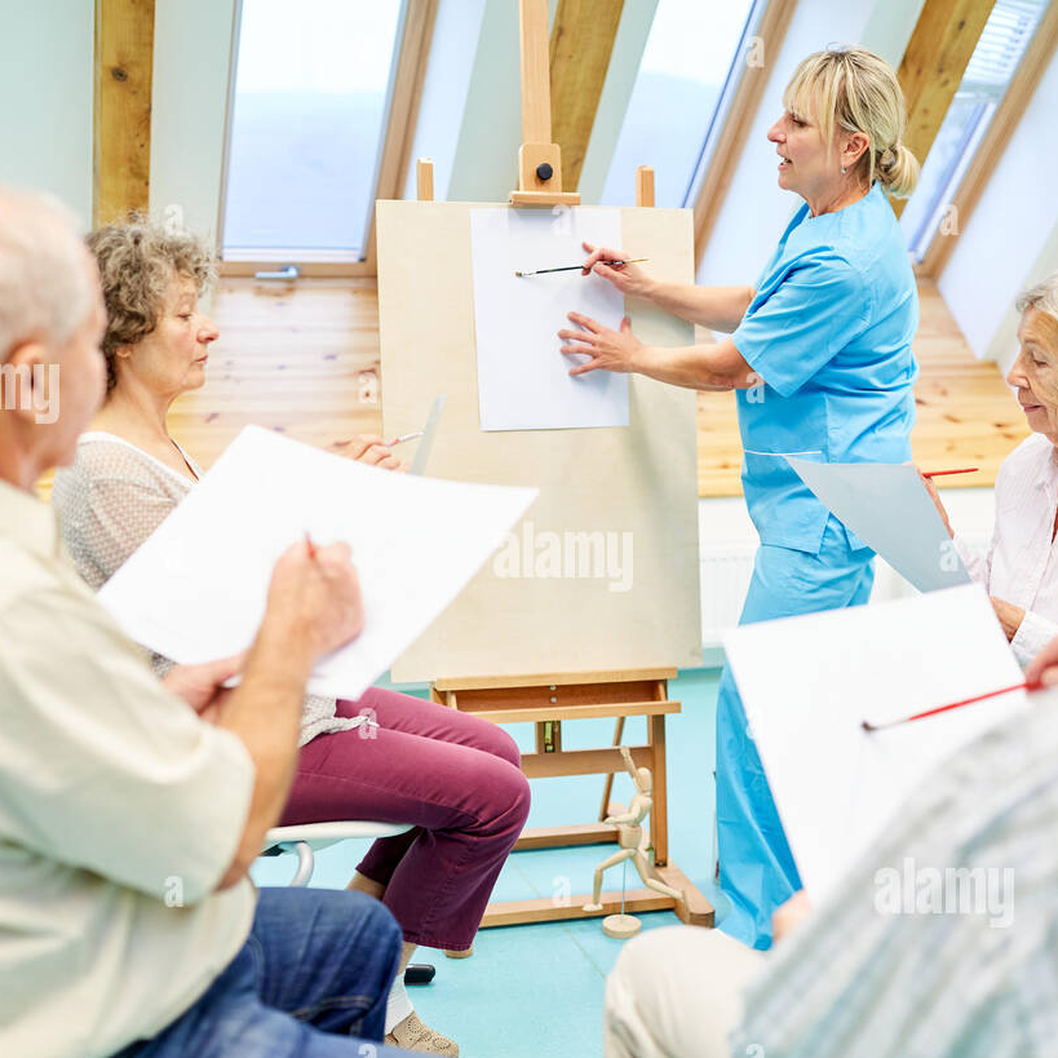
(1) Compute the real length of the woman in blue scrubs at <793, 397>. Round it.
Solution: 1.5 metres.
(2) the wooden easel at <584, 764>, width
Round it.
Solution: 0.5 metres.
(3) How far does the camera sit from the woman in blue scrubs at <793, 397>? Round it.
Solution: 3.3 metres.
(4) The wooden artist mannequin: how long? Round it.
Solution: 0.3 metres.
